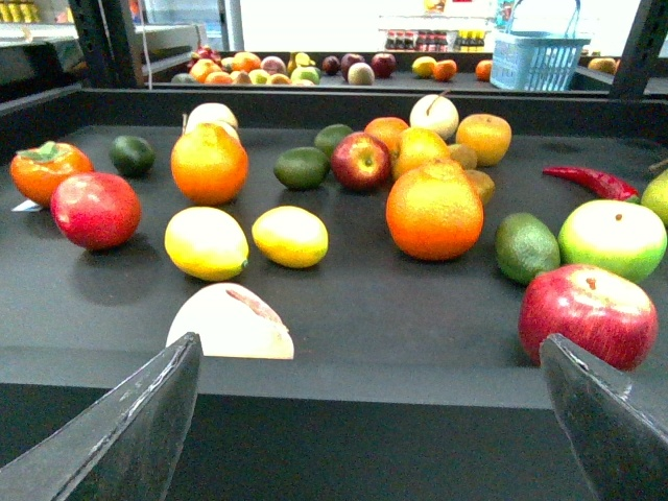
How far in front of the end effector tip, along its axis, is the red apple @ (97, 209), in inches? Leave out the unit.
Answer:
12.2
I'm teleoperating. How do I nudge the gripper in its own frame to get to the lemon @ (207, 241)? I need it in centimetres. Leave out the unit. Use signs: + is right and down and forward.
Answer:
(-12.5, 10.9, 25.9)
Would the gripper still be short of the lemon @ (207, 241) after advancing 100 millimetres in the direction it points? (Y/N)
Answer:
Y
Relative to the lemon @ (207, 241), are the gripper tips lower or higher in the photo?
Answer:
lower
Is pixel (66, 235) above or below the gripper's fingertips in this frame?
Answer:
above
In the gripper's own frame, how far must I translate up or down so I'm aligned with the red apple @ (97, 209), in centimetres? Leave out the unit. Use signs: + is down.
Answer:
9.9
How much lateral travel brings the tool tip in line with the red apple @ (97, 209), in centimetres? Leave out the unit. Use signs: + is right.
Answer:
-24.9
